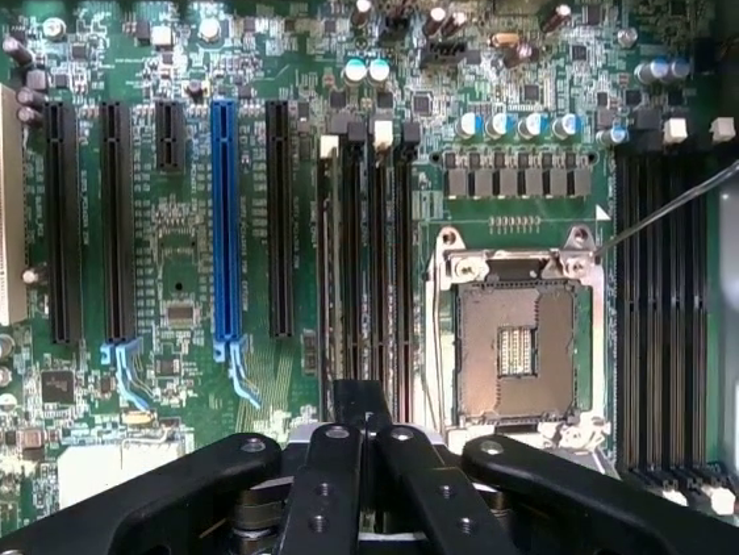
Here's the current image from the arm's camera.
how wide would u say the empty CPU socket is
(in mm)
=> 46
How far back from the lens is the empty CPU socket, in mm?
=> 211
